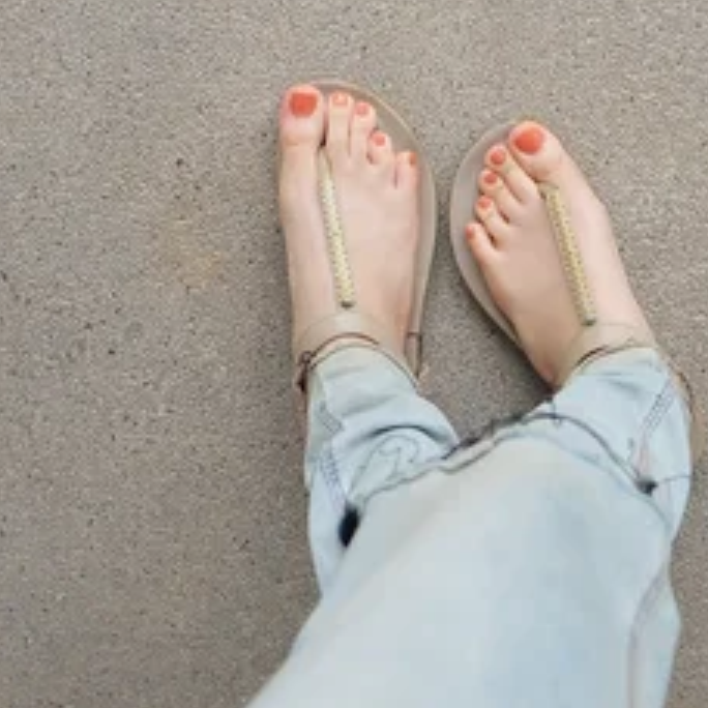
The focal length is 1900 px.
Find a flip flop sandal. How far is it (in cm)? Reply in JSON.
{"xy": [572, 271], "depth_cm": 111.6}
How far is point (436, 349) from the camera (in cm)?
115.9
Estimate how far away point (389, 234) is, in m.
1.138
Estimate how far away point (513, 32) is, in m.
1.112
